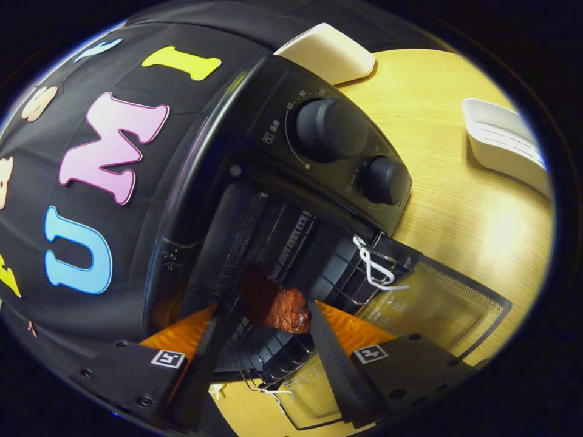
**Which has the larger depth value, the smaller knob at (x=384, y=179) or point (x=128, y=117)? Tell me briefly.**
I think point (x=128, y=117).

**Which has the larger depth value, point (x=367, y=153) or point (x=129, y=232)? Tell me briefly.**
I think point (x=129, y=232).

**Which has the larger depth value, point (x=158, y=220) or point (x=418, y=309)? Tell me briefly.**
I think point (x=158, y=220).

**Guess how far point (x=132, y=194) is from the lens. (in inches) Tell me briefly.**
17.4 in.

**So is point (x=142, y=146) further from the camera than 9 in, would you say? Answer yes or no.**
yes

